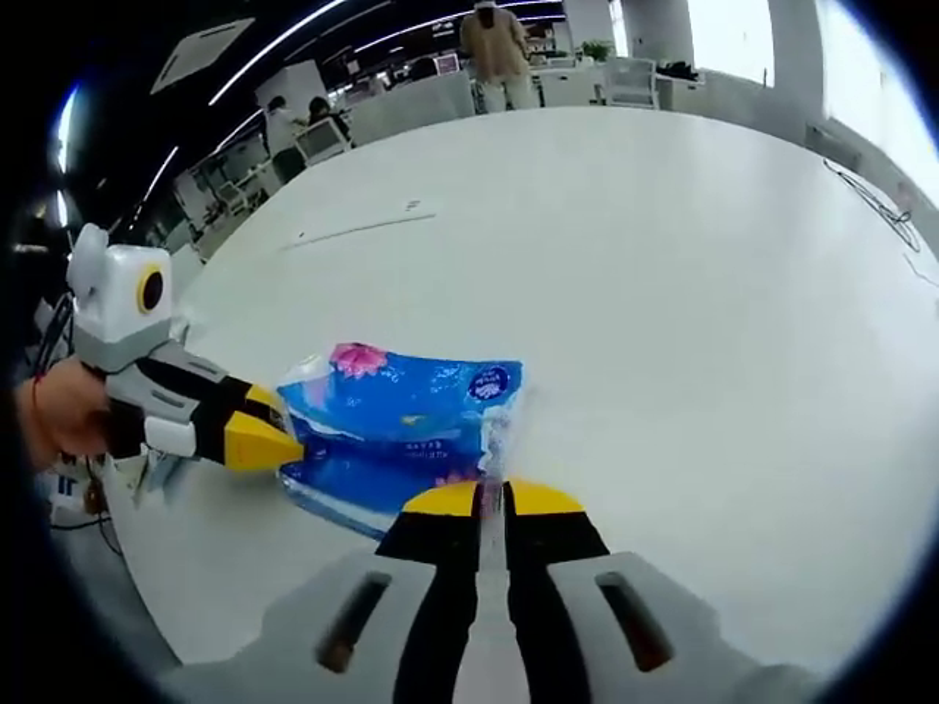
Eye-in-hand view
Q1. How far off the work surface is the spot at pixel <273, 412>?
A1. Its height is 31 mm.

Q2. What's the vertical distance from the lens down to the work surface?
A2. It's 146 mm up.

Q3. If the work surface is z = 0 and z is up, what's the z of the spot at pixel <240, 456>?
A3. Its height is 48 mm.

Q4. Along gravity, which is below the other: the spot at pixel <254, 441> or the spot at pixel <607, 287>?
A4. It's the spot at pixel <607, 287>.

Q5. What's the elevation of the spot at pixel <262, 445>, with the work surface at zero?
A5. Its height is 42 mm.

